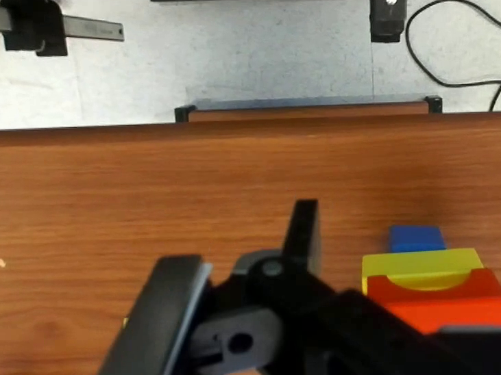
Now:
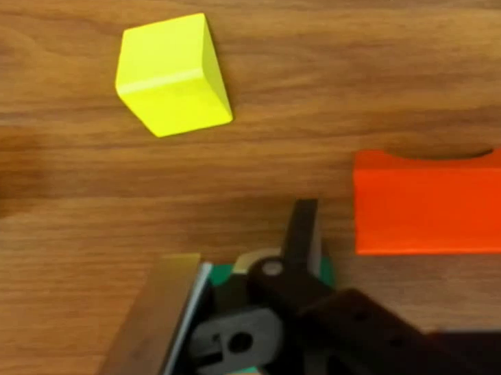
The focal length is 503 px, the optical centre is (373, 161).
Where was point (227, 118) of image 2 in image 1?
hidden
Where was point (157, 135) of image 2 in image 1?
hidden
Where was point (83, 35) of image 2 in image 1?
[100, 319]
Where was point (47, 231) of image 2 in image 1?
out of view
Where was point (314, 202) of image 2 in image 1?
on the gripper
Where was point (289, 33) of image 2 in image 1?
hidden
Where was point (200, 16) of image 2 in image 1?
hidden
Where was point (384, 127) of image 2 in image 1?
hidden
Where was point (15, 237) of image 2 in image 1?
out of view
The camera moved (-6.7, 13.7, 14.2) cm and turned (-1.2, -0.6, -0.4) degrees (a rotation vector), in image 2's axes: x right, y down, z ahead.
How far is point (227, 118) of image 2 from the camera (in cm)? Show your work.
Match in image 1: hidden, so can't triangulate
Estimated depth: about 18.0 cm
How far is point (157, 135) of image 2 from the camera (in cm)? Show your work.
Match in image 1: hidden, so can't triangulate
Estimated depth: about 18.1 cm
